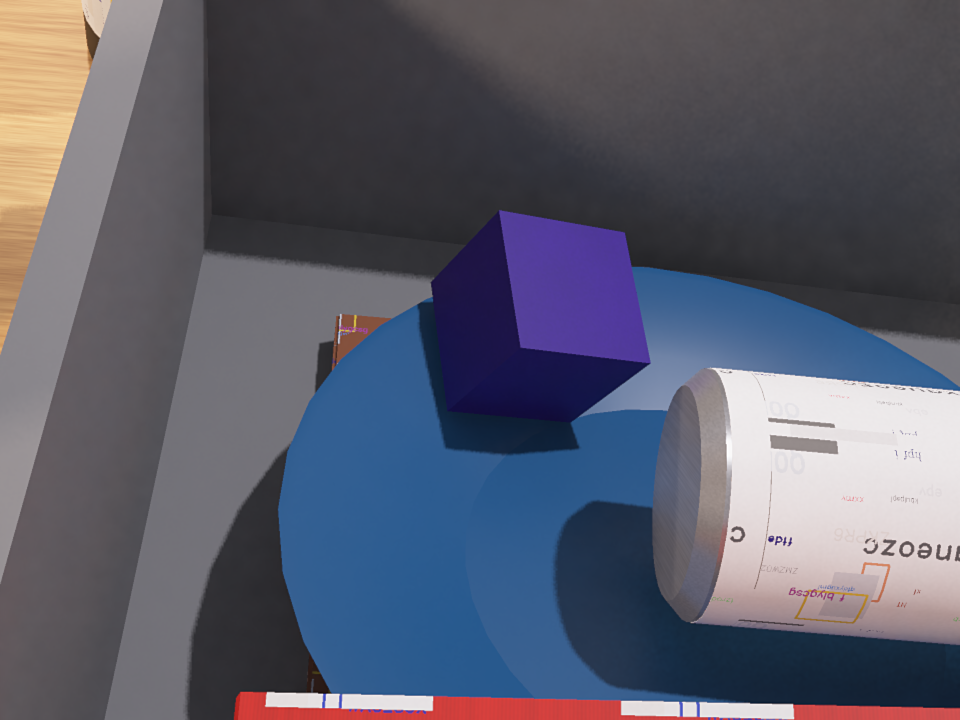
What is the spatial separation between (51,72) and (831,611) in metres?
0.294

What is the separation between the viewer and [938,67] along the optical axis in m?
0.343

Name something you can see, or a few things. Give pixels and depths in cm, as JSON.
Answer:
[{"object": "block", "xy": [537, 319], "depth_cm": 30.6}]

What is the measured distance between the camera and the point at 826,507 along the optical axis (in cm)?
25.8

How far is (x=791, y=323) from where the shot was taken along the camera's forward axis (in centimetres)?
37.2

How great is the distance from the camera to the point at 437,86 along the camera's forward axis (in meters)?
0.354

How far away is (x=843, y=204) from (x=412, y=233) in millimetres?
124

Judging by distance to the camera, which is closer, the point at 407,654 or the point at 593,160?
the point at 407,654

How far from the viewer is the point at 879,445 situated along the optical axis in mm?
263

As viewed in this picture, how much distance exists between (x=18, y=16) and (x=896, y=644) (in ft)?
1.079

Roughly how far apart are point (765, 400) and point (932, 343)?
15.9cm

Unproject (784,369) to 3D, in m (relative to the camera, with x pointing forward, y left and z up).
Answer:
(0.364, -0.082, -0.003)

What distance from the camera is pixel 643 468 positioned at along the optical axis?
0.336 m

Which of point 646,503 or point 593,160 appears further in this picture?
point 593,160

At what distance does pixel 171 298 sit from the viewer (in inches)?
13.08

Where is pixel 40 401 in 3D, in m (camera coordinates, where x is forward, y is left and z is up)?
(0.212, 0.069, -0.007)

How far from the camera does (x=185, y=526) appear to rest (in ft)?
1.094

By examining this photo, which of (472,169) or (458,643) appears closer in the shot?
(458,643)
